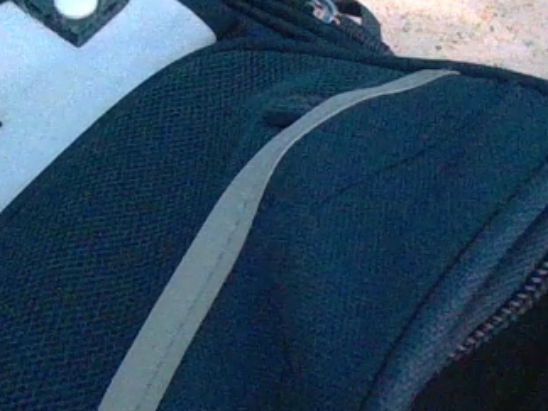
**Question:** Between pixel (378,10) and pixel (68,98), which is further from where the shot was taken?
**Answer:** pixel (378,10)

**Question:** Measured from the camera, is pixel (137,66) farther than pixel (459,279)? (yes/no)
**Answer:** yes

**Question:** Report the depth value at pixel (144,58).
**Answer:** 0.238 meters

